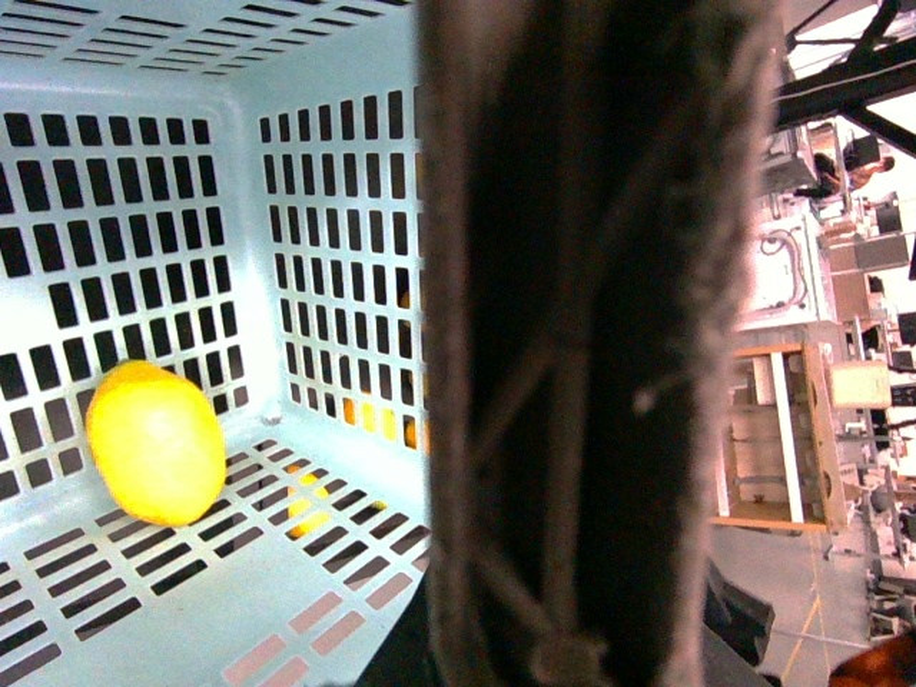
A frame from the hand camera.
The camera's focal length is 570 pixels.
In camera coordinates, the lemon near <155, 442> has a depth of 28 centimeters.
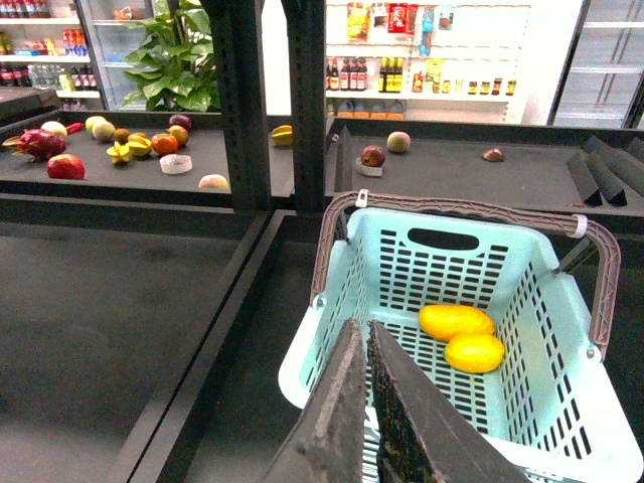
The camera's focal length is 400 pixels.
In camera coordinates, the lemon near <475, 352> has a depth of 58 centimeters.
